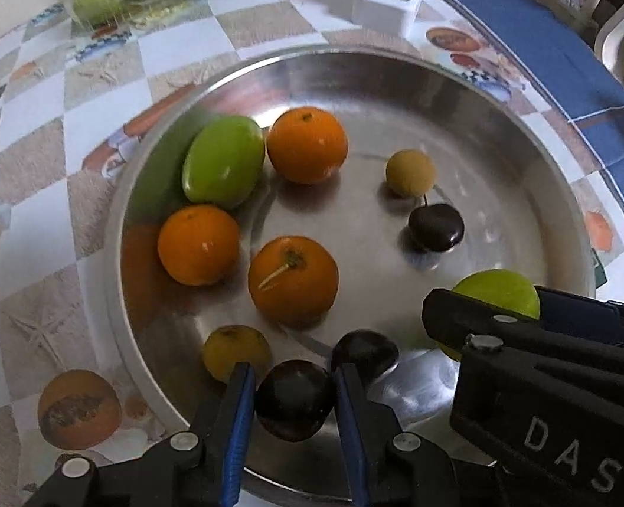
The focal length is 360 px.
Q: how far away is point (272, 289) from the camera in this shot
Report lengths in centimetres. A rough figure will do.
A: 13cm
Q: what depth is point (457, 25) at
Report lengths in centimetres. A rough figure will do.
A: 26cm
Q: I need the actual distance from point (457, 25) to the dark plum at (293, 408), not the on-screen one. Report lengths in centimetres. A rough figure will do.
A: 33cm
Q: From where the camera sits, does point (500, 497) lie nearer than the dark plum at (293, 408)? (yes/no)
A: Yes
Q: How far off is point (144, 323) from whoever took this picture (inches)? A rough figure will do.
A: 5in
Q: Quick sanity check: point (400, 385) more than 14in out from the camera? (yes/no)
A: No
